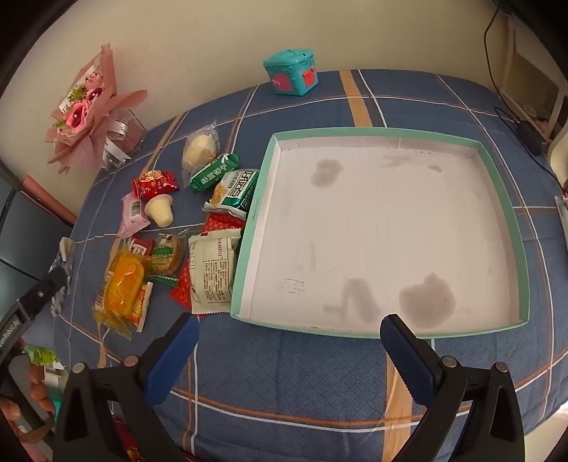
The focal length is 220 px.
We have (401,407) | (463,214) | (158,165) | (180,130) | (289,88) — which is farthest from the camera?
(180,130)

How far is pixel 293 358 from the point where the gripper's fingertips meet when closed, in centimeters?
7.7

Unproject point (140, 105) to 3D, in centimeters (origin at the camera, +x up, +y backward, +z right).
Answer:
(43.7, -43.8, -44.8)

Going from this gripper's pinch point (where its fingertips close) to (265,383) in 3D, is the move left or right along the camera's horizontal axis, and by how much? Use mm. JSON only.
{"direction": "left", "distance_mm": 22}

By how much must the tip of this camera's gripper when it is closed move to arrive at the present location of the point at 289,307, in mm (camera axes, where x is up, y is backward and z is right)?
(-17, -69, 0)

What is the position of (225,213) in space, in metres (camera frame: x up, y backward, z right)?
(0.043, -0.250, -0.074)

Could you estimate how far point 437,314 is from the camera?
6.22 inches

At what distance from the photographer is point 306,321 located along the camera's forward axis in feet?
0.622

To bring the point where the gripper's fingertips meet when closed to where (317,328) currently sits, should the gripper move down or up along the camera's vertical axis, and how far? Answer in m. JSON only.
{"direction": "down", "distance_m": 0.032}

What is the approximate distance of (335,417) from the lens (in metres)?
0.145

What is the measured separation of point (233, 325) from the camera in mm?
206

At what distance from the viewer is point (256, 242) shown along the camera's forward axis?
0.228 meters

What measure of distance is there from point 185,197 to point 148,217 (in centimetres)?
8.0

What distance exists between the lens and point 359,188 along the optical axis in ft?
0.746

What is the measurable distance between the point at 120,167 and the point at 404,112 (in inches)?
27.47

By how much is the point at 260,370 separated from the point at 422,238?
0.201 metres

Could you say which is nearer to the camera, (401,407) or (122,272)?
(401,407)

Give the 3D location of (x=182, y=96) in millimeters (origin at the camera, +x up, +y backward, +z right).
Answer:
(428, -448, -294)

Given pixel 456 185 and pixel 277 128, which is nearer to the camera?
pixel 456 185

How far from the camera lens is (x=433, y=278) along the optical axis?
6.74 inches

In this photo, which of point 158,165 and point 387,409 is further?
point 158,165

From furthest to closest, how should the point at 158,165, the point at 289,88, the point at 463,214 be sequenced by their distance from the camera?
the point at 158,165
the point at 289,88
the point at 463,214

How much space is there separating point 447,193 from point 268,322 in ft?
0.790

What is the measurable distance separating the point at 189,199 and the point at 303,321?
24.0 centimetres

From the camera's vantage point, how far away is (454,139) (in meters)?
0.198

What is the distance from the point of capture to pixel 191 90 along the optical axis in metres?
0.434

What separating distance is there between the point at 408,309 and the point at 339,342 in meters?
0.069
